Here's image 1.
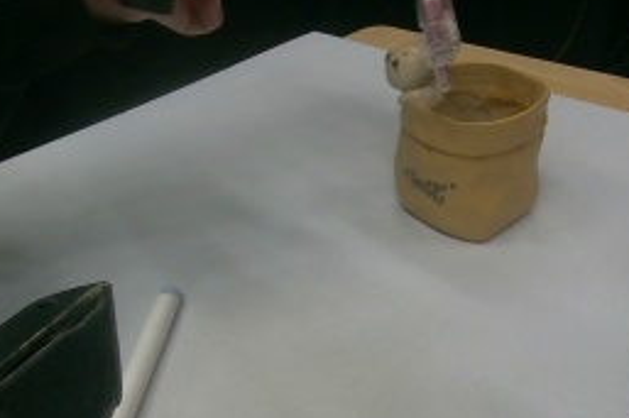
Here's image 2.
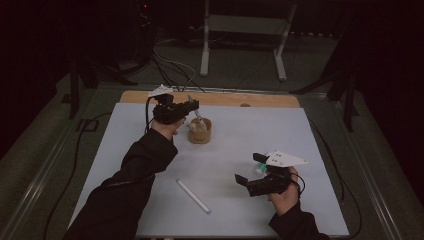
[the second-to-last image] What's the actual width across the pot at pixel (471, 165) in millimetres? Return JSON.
{"result_mm": 75}
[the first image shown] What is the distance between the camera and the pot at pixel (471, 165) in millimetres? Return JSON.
{"result_mm": 273}
